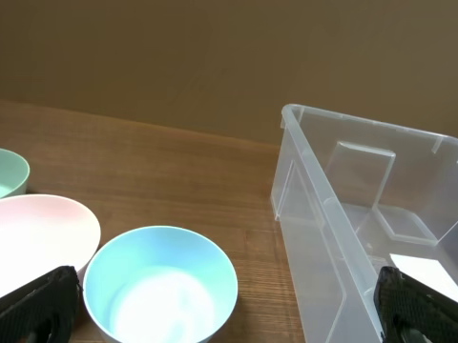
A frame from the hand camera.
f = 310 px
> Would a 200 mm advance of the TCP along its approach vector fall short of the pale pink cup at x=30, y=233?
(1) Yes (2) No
2
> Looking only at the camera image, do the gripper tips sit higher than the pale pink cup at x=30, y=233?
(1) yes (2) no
2
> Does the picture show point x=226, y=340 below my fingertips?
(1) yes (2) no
1
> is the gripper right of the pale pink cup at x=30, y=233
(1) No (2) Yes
2
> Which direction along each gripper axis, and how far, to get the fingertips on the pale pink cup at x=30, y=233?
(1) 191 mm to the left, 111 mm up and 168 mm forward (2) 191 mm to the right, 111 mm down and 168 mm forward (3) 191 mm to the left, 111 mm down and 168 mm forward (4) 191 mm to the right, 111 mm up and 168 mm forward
3
